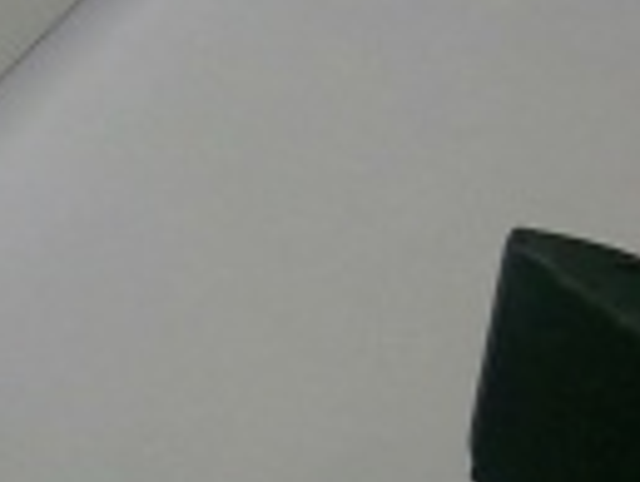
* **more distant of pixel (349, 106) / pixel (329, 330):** pixel (349, 106)
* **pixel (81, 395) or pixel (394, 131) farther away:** pixel (394, 131)
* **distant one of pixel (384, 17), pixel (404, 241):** pixel (384, 17)
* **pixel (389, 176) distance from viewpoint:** 10.9 inches
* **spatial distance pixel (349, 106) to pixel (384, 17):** 2.0 inches
